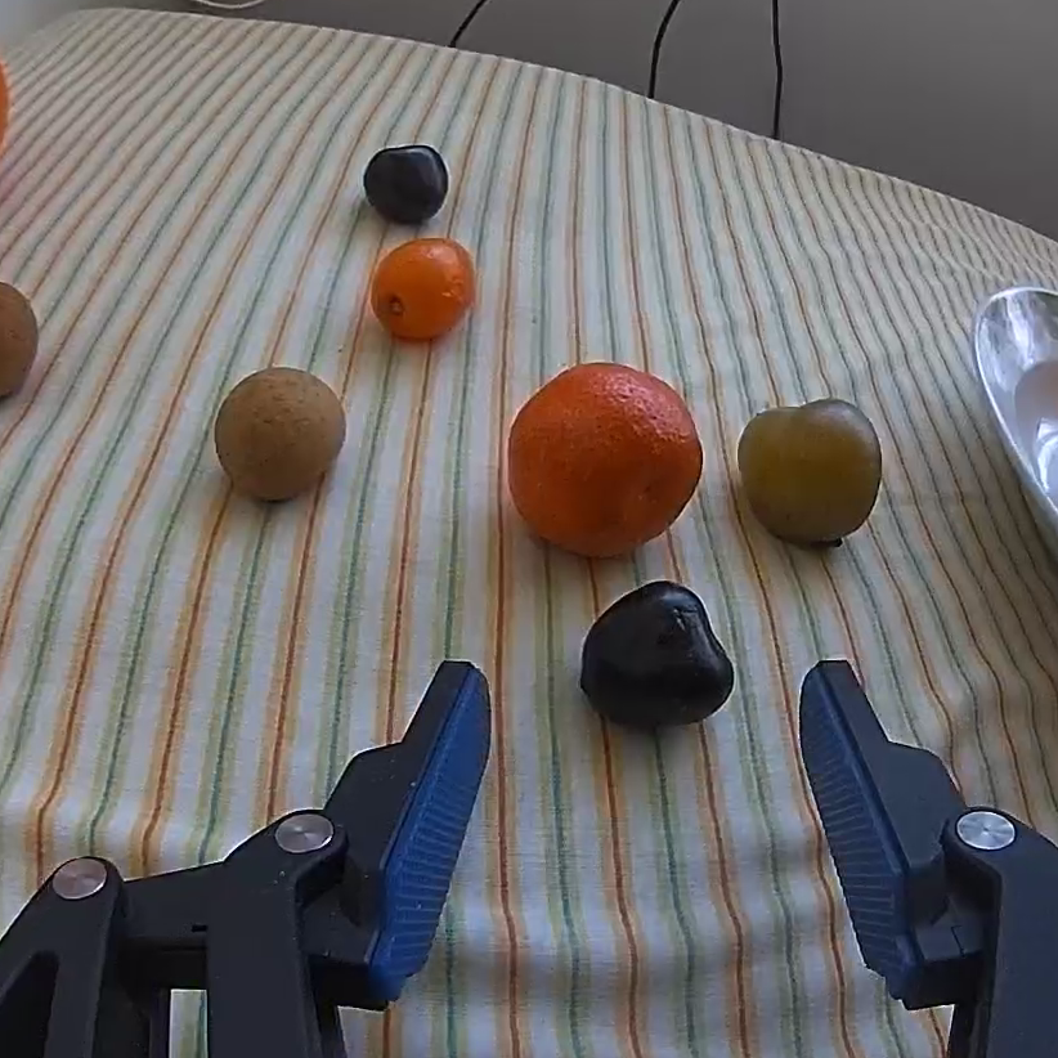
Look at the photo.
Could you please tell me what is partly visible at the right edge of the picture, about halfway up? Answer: A shiny silver dish or tray
What's the grasp width for the small black fruit located at column 657, row 654? I need it in cm. Answer: Roughly 2.4cm.
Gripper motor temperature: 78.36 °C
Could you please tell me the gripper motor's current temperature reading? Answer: The gripper motor temperature reads 78.36 °C.
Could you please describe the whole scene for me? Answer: Several round, fruit-like items in orange, black, tan and greenish-brown are spread out on a striped tablecloth. A black gripper with blue pads reaches in from the bottom, and part of a shiny silver dish shows at the right. Behind the table is a plain grey wall with some dark cables.
what is distance of the striped tablecloth located at column 148, row 716 to the camera
I need it in cm. Answer: Roughly 10.7cm.
Before I do anything, I need to know how wide the greenish-brown fruit located at column 811, row 471 is. I need it in cm. Answer: Roughly 3.2cm.
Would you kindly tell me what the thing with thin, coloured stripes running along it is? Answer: It is a striped cloth covering the table.
Along the viewing direction, how far away is the small orange kumquat-like fruit located at column 421, row 288? I need it in cm. Answer: Roughly 17.8cm.
